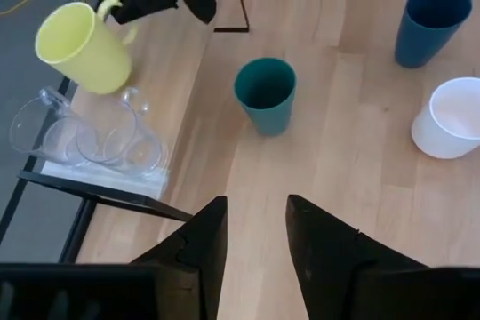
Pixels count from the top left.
Operator: pointing line of jaws within 20 mm of the teal-green cup
Answer yes or no.
Robot: No.
Operator: Along the tool's pointing axis, how far past the tip is the teal-green cup?
Robot: 366 mm.
